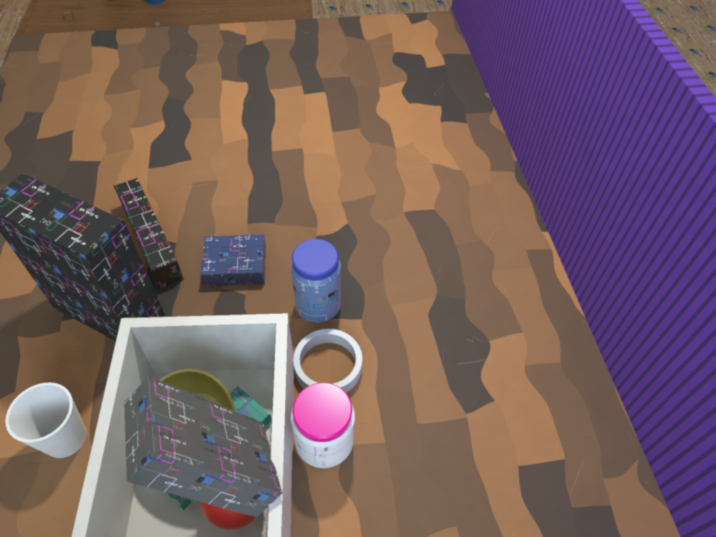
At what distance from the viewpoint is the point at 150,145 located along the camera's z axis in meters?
1.082

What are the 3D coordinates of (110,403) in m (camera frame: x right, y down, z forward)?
(-0.272, 0.148, 0.653)

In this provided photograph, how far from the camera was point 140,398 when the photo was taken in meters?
0.561

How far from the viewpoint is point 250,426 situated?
63.8 centimetres

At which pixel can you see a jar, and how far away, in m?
(323, 424), 0.669 m

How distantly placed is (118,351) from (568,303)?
2.062 feet

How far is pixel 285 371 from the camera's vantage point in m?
0.680

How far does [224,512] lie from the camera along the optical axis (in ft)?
2.085

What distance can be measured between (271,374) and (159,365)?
148 millimetres

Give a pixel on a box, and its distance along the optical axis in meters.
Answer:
(148, 233), 0.895 meters

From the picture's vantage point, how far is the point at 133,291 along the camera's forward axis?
0.757 m

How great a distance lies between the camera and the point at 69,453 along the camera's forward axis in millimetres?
731

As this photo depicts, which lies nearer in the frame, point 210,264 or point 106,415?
point 106,415

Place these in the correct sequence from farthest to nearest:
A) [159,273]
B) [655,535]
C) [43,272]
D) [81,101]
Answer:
[81,101]
[159,273]
[43,272]
[655,535]

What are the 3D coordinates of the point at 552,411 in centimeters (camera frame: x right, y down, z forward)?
(25.7, 18.9, 78.6)

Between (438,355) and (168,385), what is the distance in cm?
38.9

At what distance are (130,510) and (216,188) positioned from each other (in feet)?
1.744

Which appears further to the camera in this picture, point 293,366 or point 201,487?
point 293,366

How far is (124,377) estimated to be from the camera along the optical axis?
68.7 centimetres
